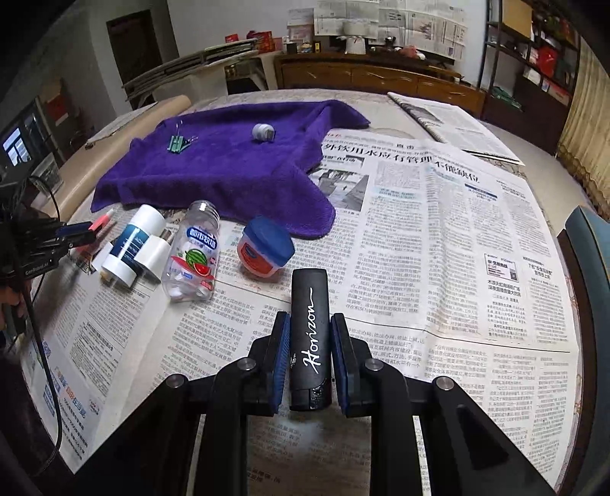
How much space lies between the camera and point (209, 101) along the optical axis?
1.671ft

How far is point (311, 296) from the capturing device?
0.406 feet

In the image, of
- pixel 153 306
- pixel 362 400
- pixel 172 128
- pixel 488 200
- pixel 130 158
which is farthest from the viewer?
pixel 172 128

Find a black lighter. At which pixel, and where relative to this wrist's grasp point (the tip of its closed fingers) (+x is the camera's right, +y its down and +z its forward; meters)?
(310, 336), offset (-0.001, 0.000, -0.020)

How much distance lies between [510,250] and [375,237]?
0.144 m

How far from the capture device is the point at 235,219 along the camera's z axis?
208 mm

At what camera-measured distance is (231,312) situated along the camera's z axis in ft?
0.516

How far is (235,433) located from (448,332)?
147 mm

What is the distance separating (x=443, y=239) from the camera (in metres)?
0.178

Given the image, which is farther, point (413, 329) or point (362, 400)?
point (413, 329)

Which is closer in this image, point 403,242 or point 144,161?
point 403,242

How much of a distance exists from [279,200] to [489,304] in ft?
0.627

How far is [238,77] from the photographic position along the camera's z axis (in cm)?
162.0

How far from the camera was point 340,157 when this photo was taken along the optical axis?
0.257 meters

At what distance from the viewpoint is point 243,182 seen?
0.183m

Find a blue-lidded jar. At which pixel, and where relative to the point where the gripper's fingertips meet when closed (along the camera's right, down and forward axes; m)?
[265,248], offset (-0.029, -0.044, 0.016)

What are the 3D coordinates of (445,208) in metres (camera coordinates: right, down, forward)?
(0.133, -0.051, 0.199)

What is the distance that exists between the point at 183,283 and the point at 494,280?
0.796 feet

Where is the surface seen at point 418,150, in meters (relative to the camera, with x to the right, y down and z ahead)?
(0.143, -0.145, 0.261)

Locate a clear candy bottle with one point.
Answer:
(193,254)
